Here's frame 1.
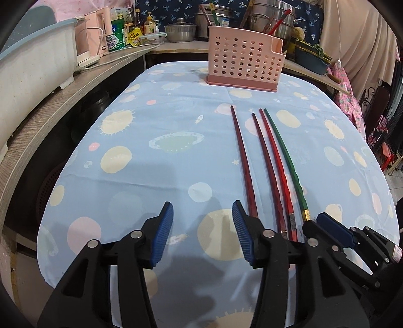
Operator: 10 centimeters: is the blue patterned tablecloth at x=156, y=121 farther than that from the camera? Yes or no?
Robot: yes
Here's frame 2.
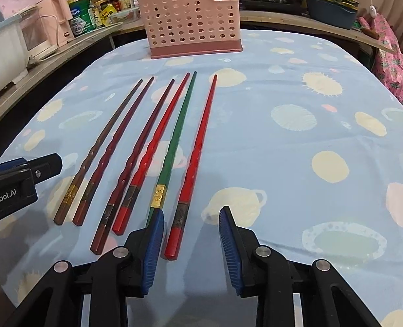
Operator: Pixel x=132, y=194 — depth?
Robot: 14.8 centimeters
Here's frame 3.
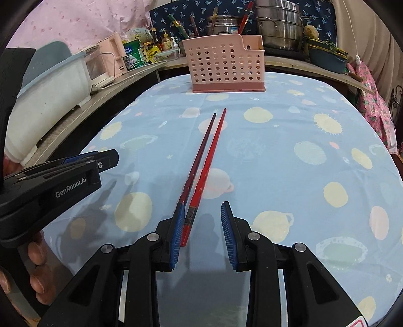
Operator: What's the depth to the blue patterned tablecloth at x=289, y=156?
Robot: 17.8 centimeters
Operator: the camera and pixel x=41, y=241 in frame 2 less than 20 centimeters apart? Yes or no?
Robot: yes
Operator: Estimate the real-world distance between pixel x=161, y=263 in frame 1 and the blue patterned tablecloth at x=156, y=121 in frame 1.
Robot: 20.1 centimeters
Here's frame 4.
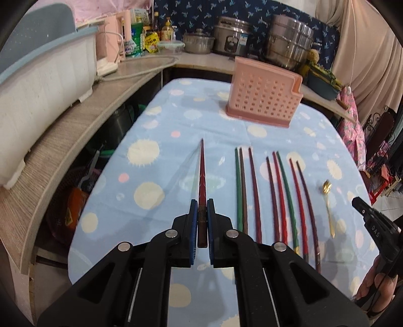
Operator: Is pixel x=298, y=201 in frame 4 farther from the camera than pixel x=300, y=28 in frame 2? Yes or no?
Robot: no
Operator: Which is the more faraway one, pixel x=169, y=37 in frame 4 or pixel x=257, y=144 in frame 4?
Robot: pixel x=169, y=37 in frame 4
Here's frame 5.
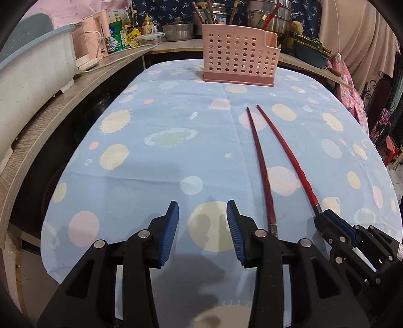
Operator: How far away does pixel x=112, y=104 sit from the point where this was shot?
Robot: 28.8 centimeters
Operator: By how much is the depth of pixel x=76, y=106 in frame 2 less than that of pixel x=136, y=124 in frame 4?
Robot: 5.3 centimeters
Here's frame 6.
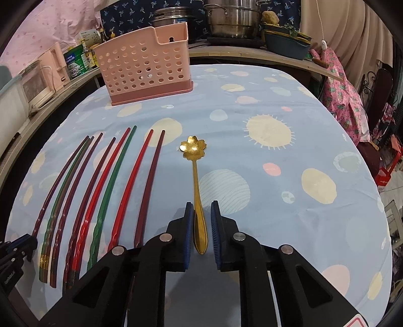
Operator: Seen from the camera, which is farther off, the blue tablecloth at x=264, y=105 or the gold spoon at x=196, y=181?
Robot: the blue tablecloth
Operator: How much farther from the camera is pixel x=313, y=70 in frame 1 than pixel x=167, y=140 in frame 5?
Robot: 35.8 centimeters
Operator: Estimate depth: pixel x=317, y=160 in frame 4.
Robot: 30.9 centimeters
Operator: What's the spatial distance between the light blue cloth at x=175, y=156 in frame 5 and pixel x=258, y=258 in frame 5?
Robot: 15.3 centimeters
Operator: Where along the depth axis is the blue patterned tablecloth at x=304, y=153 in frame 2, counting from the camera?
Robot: 16.0 centimeters
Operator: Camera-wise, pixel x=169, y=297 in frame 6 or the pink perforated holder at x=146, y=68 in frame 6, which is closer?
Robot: pixel x=169, y=297 in frame 6
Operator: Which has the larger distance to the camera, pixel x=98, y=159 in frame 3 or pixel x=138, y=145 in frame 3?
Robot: pixel x=138, y=145 in frame 3
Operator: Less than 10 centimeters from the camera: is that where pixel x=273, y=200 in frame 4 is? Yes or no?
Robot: no
